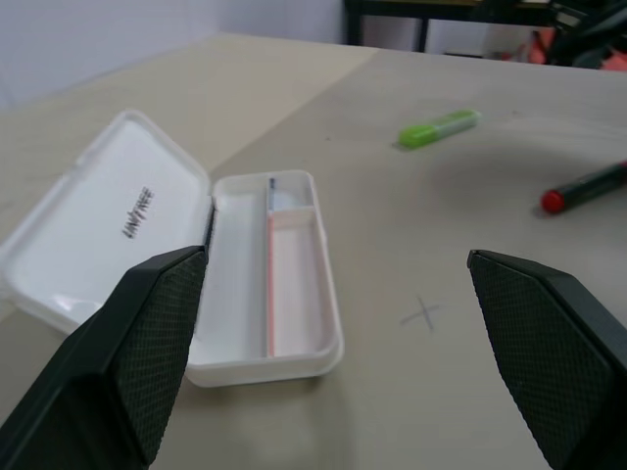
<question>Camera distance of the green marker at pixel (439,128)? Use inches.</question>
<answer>16.2 in</answer>
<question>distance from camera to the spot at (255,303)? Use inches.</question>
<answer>9.0 in</answer>
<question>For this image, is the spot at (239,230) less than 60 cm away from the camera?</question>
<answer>Yes</answer>
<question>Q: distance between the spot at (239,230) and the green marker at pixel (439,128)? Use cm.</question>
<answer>25.6 cm</answer>
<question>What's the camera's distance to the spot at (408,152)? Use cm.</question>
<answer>39.7 cm</answer>
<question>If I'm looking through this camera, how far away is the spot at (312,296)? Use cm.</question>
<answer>23.0 cm</answer>
